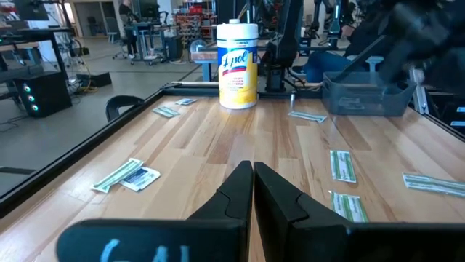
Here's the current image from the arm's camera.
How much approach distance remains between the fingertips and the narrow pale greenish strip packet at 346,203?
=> Something like 17.2cm.
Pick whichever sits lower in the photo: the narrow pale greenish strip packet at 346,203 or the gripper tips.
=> In the photo, the narrow pale greenish strip packet at 346,203 appears lower than the gripper tips.
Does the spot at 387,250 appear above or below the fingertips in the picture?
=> The spot at 387,250 appears below the fingertips in the picture.
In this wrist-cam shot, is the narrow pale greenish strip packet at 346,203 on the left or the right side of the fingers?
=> right
